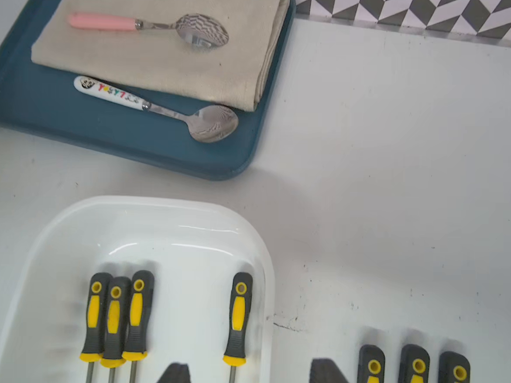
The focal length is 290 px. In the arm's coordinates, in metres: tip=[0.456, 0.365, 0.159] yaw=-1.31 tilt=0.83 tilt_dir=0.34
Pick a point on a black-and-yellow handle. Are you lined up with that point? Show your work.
Black-and-yellow handle: at (455, 368)
Where the gripper would land if lowered vertically: (250, 343)
Gap right in the image ≈ 0.145 m
Gap up in the image ≈ -0.013 m
Image right, in the arm's axes = (cos(yaw), sin(yaw)) = (cos(-1.31), sin(-1.31)) = (0.258, -0.966)
Image up, in the arm's axes = (-sin(yaw), cos(yaw)) = (0.966, 0.258)
Move = gap right × image right + gap up × image up = 0.145 × (0.258, -0.966) + (-0.013) × (0.966, 0.258) = (0.025, -0.143) m
New position = tip + move = (0.456, 0.365) + (0.025, -0.143) = (0.481, 0.222) m
Length of the move = √(0.025² + (-0.143)²) = 0.145 m
Lined up (within 0.02 m)? 0.145 ≥ 0.02, so no
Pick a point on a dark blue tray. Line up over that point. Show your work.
Dark blue tray: at (25, 97)
Where the gripper would land if lowered vertically: (250, 343)
Gap right in the image ≈ -0.244 m
Gap up in the image ≈ 0.231 m
Image right, in the arm's axes = (cos(yaw), sin(yaw)) = (cos(-1.31), sin(-1.31)) = (0.258, -0.966)
Image up, in the arm's axes = (-sin(yaw), cos(yaw)) = (0.966, 0.258)
Move = gap right × image right + gap up × image up = -0.244 × (0.258, -0.966) + 0.231 × (0.966, 0.258) = (0.160, 0.295) m
New position = tip + move = (0.456, 0.365) + (0.160, 0.295) = (0.616, 0.660) m
Length of the move = √(0.160² + 0.295²) = 0.336 m
Lined up before the move (within 0.02 m)? 0.336 ≥ 0.02, so no
